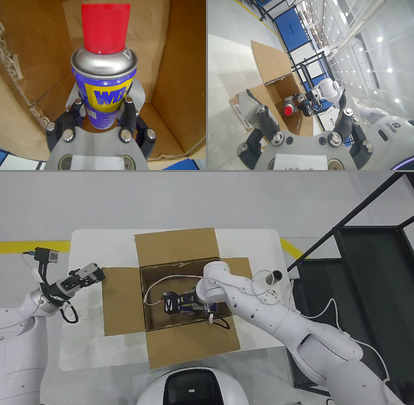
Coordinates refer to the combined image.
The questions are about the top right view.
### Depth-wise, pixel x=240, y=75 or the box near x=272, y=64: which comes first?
Looks like the box near x=272, y=64.

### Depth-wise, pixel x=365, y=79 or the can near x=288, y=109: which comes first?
Looks like the can near x=288, y=109.

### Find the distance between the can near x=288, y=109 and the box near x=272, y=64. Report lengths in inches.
About 8.0 inches.

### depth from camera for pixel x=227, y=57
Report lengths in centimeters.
Pixel x=227, y=57 sits about 29.9 centimeters away.

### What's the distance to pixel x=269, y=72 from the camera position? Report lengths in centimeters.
24.7 centimeters or so.

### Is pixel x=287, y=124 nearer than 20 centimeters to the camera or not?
No.

